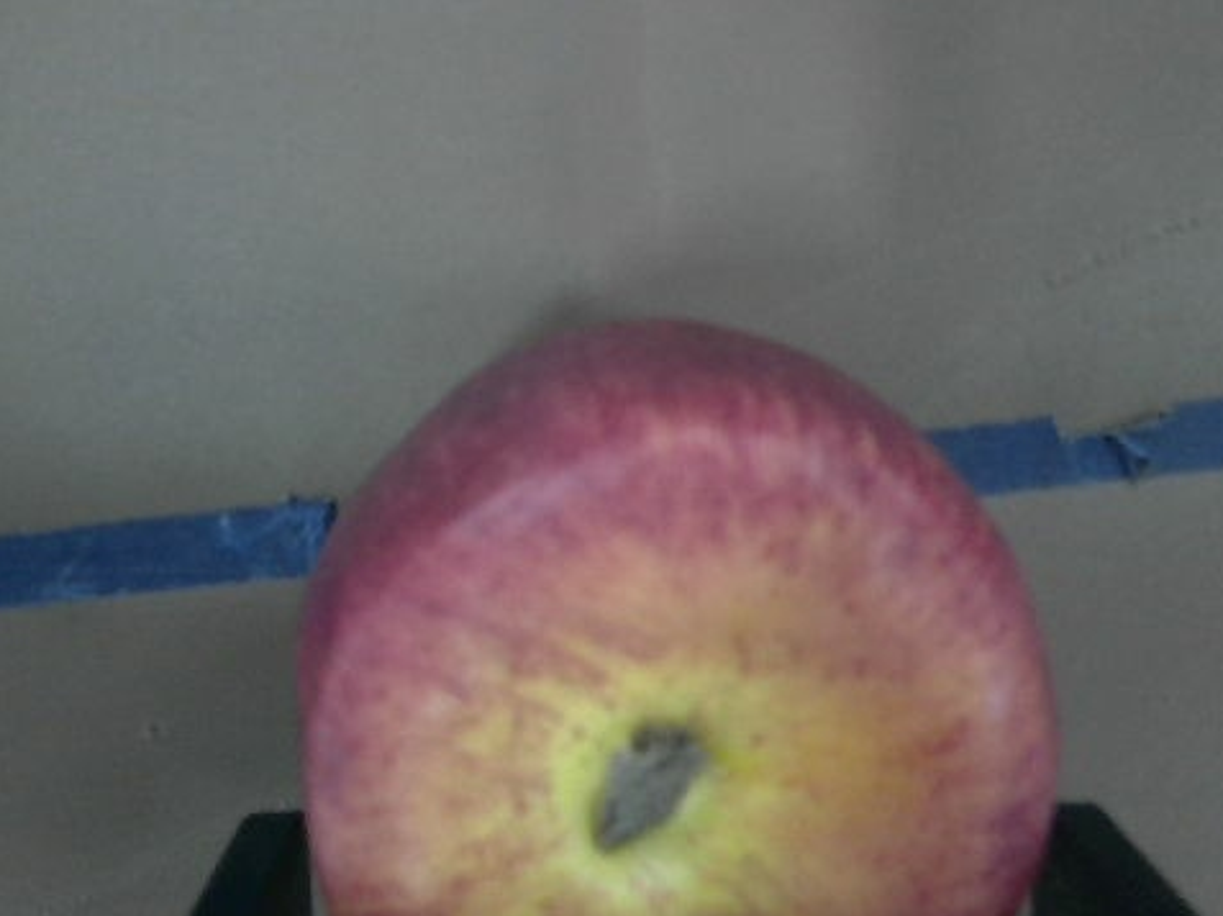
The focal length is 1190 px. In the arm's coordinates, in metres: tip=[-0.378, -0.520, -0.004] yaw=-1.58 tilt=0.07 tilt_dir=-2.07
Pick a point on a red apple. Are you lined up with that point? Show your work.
Red apple: pixel (680, 709)
Spot straight below the gripper: (658, 816)
Gap right in the picture ≈ -0.004 m
Gap up in the picture ≈ 0.038 m
Picture right, in the arm's axes = (cos(yaw), sin(yaw)) = (cos(-1.58), sin(-1.58)) = (-0.009, -1.000)
Picture up, in the arm's axes = (-sin(yaw), cos(yaw)) = (1.000, -0.009)
Move = gap right × picture right + gap up × picture up = -0.004 × (-0.009, -1.000) + 0.038 × (1.000, -0.009) = (0.038, 0.004) m
Target = tip + move = (-0.378, -0.520) + (0.038, 0.004) = (-0.340, -0.516) m
Distance to move = √(0.038² + 0.004²) = 0.038 m
Lined up (within 0.02 m)? 0.038 ≥ 0.02, so no
